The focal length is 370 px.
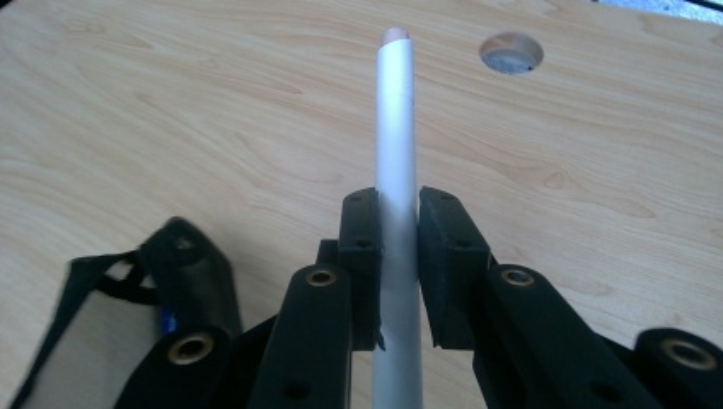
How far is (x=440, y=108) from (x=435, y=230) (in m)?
0.219

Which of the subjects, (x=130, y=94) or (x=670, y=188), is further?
(x=130, y=94)

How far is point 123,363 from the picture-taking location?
8.58 inches

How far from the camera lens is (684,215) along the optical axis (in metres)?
0.221

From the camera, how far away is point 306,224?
248 mm

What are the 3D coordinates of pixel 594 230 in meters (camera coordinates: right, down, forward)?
(0.141, 0.016, 0.223)

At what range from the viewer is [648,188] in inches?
9.11

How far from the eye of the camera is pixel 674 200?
226 mm

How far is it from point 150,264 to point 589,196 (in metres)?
0.252

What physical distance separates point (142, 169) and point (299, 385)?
293 mm

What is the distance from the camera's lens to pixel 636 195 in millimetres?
230

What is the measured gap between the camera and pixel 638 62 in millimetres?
281

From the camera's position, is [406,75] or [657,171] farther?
[657,171]

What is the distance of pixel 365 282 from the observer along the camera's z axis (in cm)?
7.6

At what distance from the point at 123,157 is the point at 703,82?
1.448 ft

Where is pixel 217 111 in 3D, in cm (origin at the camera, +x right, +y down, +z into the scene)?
(-12.0, -7.7, 30.9)

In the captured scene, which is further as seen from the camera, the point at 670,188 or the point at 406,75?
the point at 670,188

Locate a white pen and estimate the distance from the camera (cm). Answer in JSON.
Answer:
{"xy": [398, 128], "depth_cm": 9.9}
